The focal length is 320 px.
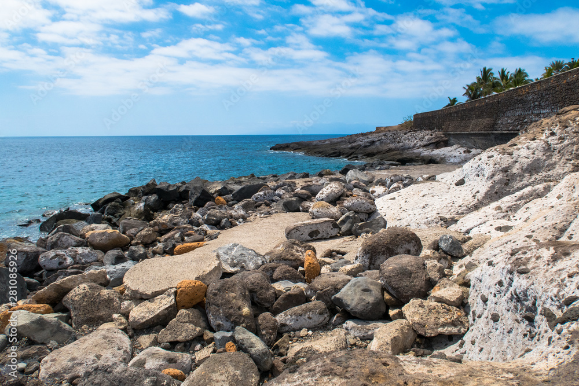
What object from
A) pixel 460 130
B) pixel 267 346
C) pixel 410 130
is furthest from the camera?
pixel 410 130

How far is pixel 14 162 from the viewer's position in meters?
39.1

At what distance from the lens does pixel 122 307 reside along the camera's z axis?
3.71 meters

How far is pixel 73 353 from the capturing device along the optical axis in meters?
2.79

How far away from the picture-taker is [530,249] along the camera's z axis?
8.34ft

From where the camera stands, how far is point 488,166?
5.43m

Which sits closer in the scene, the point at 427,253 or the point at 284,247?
the point at 427,253

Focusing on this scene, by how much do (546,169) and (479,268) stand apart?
310 centimetres

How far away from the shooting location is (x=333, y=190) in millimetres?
8938

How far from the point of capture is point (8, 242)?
7.32 meters

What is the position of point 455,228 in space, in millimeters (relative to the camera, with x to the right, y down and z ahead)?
(2519, 545, 4855)

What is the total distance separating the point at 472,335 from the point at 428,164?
22948mm

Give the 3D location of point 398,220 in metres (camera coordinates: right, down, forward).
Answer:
(2.17, 0.56, 6.40)

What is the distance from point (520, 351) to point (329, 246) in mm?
3993

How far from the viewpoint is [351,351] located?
2105 millimetres

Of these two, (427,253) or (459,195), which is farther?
(459,195)

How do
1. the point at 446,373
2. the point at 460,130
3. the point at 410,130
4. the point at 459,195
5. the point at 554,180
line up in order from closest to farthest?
the point at 446,373
the point at 554,180
the point at 459,195
the point at 460,130
the point at 410,130

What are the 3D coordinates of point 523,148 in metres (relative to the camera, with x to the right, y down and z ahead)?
(3.83, -0.73, 5.23)

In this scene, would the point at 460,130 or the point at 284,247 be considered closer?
the point at 284,247

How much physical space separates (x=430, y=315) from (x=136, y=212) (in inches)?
436

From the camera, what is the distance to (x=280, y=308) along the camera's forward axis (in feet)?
11.3

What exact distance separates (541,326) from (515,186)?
376cm

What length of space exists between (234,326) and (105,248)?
19.0ft
